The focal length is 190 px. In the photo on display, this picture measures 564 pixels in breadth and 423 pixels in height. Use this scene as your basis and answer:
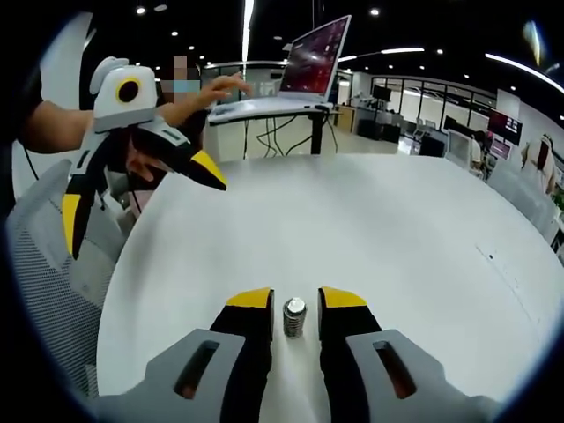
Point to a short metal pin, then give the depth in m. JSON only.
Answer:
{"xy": [295, 307], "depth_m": 0.107}

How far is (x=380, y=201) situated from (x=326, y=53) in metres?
0.354

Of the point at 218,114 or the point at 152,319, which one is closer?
the point at 152,319

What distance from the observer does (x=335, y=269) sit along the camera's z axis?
7.84 inches

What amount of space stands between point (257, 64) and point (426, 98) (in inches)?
204.12

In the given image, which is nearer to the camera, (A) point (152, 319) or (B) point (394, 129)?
(A) point (152, 319)

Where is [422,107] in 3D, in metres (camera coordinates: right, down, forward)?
(3.969, -3.026, 3.899)

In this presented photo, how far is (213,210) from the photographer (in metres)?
0.288

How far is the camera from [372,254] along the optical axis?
0.712ft

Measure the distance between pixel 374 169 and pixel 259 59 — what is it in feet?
19.350

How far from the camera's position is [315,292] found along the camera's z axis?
6.87 inches

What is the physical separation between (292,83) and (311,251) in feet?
1.669

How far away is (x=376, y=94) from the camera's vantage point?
3676 millimetres

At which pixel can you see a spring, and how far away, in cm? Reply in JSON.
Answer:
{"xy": [293, 325], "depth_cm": 11.6}

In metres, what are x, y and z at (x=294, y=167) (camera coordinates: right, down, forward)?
(0.013, -0.099, 0.446)

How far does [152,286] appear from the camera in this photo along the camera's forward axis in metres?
0.158

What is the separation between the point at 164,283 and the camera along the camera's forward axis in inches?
6.54

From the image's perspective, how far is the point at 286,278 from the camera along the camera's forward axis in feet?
0.620

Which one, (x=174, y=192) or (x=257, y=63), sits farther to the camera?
(x=257, y=63)
